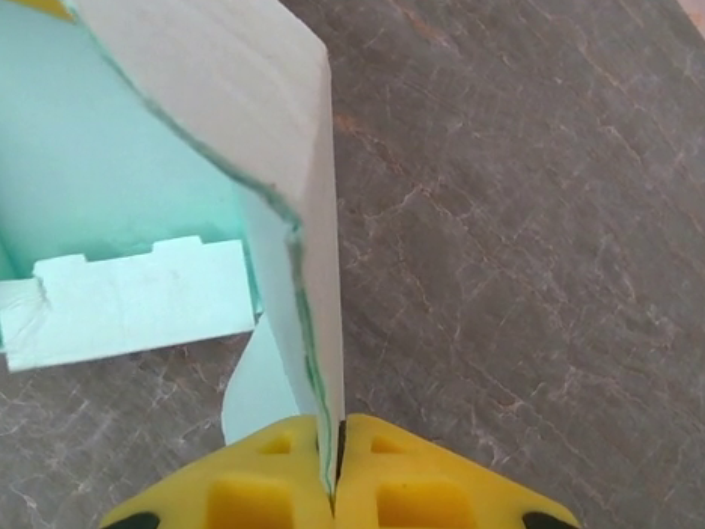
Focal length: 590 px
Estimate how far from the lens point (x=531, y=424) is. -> It's 35.0 cm away.
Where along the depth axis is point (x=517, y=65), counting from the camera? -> It's 41.5 cm away.
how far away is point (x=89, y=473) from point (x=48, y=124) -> ~16.1 cm
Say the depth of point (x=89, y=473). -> Roughly 27.0 cm.
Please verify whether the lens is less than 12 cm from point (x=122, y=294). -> No
